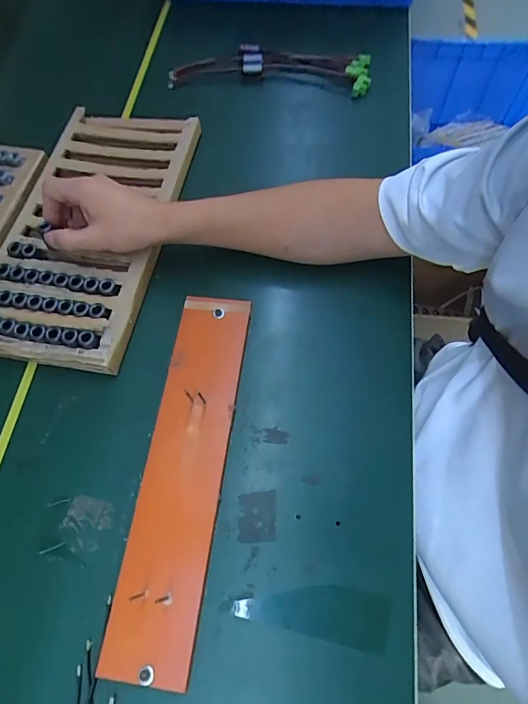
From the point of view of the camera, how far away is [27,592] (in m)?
0.366

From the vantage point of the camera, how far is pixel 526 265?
0.295 m

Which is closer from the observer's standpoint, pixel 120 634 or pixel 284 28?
pixel 120 634

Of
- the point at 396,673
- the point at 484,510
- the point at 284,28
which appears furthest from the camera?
the point at 284,28

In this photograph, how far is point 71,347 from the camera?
0.440 metres

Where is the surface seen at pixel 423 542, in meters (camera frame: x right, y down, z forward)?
(0.153, 0.182, 0.413)

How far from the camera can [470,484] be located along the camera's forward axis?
0.403m

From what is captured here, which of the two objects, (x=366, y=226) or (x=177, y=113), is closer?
(x=366, y=226)

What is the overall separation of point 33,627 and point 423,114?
1.303 metres

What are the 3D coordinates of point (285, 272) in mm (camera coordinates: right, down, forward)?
(24, -88, 479)

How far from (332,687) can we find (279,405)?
9.09 inches

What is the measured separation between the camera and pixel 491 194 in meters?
0.340

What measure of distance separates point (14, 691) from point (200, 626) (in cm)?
15.1

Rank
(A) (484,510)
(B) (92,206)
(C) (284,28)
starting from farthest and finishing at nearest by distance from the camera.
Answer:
(C) (284,28), (B) (92,206), (A) (484,510)

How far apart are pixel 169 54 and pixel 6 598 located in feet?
2.121

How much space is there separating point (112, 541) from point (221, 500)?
0.102m

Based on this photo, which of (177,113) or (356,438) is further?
(177,113)

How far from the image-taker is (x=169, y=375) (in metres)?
0.435

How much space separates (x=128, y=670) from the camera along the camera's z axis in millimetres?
331

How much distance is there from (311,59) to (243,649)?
693mm

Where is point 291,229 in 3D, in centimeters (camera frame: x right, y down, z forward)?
(2.8, -12.7, 45.2)

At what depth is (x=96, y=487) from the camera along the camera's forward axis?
401 millimetres

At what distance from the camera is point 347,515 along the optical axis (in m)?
0.383
